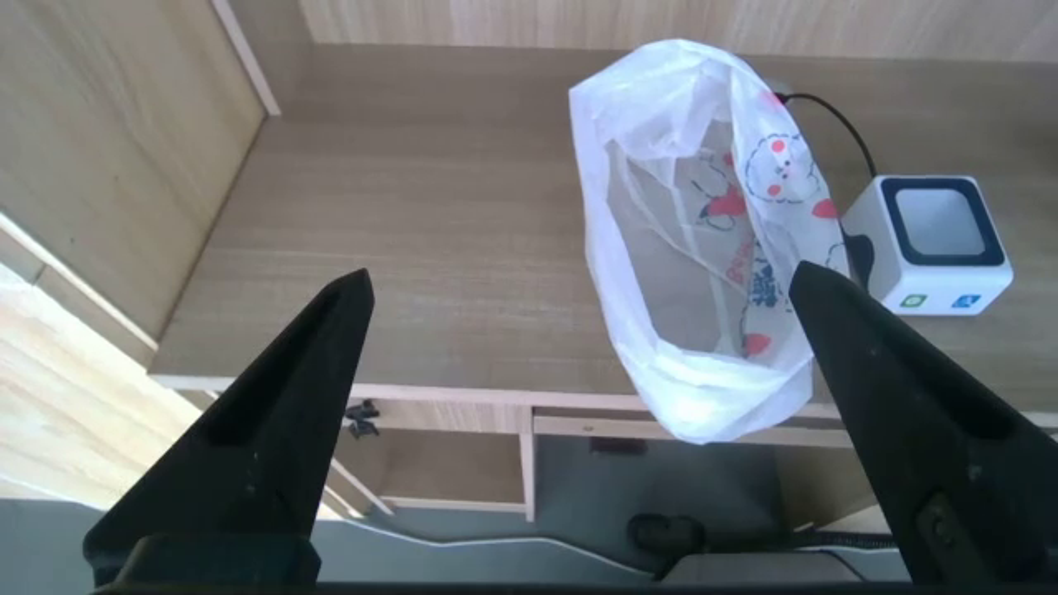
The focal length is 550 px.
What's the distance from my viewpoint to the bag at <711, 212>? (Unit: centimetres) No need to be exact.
about 54 centimetres
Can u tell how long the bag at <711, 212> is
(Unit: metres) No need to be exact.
about 0.34 metres
